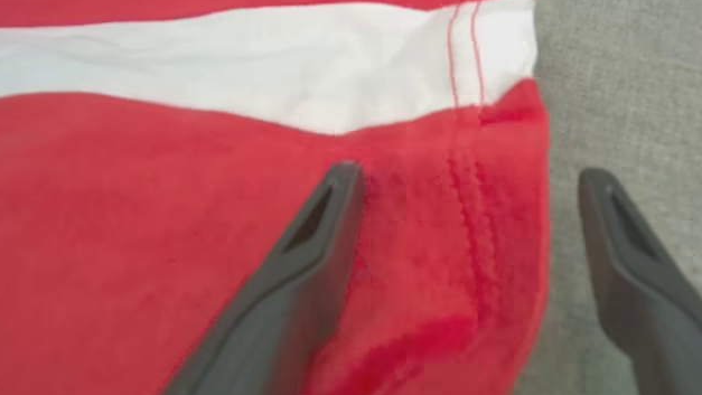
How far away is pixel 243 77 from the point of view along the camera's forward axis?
14.7 centimetres

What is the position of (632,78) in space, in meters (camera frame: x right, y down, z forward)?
(0.076, -0.032, 0.135)

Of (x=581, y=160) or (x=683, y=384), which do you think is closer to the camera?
(x=683, y=384)

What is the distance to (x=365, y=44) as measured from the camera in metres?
0.15

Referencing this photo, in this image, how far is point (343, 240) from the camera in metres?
0.09

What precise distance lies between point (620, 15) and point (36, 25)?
174 mm

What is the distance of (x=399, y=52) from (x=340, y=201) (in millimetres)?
59

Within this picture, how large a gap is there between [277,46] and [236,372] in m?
0.10

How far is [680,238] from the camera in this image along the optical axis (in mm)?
108

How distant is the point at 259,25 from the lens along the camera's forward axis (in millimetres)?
160

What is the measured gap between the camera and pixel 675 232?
10.9 cm

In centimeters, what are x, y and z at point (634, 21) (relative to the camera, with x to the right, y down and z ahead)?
(8.4, -5.3, 14.8)

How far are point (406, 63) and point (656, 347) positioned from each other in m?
0.09

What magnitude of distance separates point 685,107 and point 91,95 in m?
0.15

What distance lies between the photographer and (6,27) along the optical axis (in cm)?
17.9

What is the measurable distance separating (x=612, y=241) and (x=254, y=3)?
0.420 ft

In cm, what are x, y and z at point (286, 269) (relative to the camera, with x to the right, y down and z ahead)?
(-0.9, 1.0, 8.5)

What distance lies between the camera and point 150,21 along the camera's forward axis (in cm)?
17.0

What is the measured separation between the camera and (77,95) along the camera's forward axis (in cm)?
14.8
